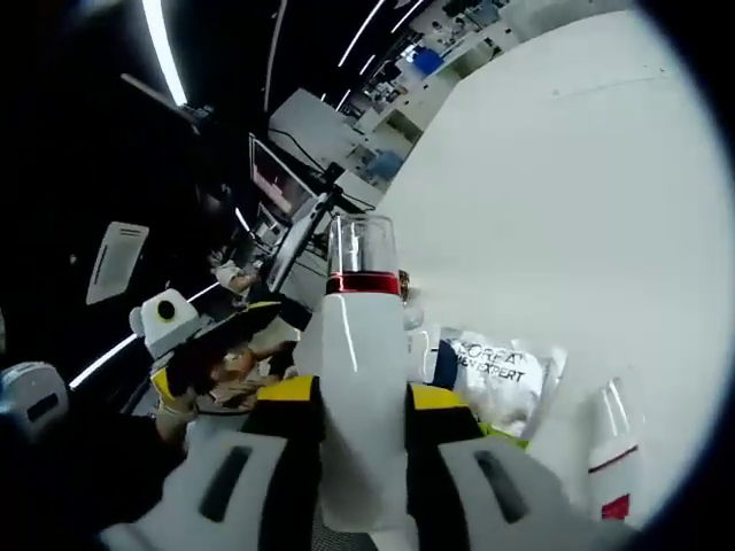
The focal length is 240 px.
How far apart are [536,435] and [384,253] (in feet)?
0.457

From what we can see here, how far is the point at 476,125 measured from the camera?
0.374m

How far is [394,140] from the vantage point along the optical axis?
330.0cm

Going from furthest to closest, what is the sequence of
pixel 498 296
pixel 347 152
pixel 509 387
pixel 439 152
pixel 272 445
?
pixel 347 152
pixel 439 152
pixel 498 296
pixel 509 387
pixel 272 445

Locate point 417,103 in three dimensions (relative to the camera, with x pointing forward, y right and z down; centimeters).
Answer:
(216.1, 58.3, -191.2)

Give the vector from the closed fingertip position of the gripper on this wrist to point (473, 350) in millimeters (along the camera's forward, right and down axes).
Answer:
(41, 73, 4)

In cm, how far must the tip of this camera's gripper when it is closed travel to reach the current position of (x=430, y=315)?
12.5

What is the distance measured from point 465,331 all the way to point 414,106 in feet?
9.393

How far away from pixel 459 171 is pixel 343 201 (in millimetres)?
423

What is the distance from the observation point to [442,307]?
9.07 inches

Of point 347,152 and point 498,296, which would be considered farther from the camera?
point 347,152

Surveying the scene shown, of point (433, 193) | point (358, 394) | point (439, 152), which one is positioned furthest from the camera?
point (439, 152)

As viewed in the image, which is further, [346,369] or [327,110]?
[327,110]

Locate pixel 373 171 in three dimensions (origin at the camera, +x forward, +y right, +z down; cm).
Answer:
(351.9, 13.4, -160.9)

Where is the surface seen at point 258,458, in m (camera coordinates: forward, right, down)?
(0.048, -0.029, 0.051)

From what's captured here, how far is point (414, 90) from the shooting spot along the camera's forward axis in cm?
199.3

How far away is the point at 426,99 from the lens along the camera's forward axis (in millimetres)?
2024

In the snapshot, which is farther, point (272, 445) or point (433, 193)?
point (433, 193)

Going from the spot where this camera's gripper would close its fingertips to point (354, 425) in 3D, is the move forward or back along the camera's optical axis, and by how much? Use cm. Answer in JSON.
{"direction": "back", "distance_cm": 4.5}

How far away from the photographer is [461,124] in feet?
1.438

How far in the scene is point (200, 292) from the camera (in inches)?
180.65

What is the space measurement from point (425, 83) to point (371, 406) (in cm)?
272.7

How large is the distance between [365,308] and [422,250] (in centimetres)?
24.1

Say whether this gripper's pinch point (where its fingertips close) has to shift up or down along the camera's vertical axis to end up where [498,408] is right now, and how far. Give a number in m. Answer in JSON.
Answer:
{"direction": "down", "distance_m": 0.032}

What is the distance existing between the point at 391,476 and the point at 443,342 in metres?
0.138

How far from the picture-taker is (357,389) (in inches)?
3.46

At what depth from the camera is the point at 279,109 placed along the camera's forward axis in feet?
12.360
